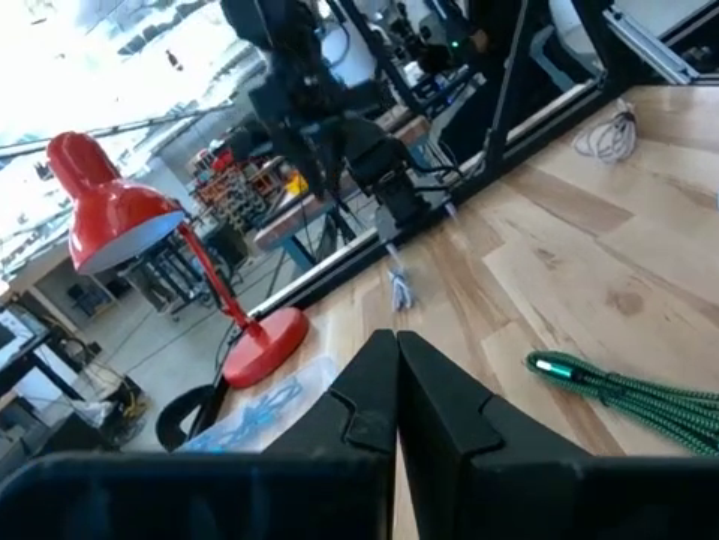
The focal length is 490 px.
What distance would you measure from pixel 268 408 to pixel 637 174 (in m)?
0.473

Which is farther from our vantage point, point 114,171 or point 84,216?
point 114,171

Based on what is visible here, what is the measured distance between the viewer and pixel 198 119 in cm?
521.3

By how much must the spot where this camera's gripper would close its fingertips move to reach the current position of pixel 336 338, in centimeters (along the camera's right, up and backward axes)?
(-4.1, -6.9, -52.5)

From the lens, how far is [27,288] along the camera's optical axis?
490.5cm

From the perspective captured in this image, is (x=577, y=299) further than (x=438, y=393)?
Yes

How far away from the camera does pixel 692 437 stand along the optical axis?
23.9cm

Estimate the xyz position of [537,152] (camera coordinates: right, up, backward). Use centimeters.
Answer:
(26.7, 17.7, -73.0)

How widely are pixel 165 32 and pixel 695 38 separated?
5.129 m

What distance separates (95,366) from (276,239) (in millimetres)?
3957

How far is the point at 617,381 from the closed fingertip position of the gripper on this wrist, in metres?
0.235

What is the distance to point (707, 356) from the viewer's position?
10.92 inches

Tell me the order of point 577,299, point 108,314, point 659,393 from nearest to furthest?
point 659,393, point 577,299, point 108,314

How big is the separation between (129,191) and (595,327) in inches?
17.82

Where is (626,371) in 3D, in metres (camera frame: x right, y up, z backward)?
(0.169, -0.064, -0.305)

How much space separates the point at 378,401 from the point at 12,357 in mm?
4759

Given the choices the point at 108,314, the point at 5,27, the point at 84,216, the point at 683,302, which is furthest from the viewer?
the point at 108,314

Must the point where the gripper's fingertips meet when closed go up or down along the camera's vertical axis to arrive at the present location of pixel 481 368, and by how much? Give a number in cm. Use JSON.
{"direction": "down", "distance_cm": 6.1}

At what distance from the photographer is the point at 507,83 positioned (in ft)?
2.325

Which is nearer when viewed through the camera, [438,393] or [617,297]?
[438,393]

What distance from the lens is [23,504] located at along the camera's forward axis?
35mm

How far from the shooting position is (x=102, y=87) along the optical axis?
4799mm

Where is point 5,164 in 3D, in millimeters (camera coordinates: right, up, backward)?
(-3451, 1029, -4691)

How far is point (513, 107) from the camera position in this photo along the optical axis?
0.713 m

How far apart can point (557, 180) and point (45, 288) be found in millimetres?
5745

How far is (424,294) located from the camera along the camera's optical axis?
0.575 meters

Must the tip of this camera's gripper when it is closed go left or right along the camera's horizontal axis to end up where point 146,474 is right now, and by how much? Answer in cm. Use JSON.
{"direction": "left", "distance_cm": 2.5}
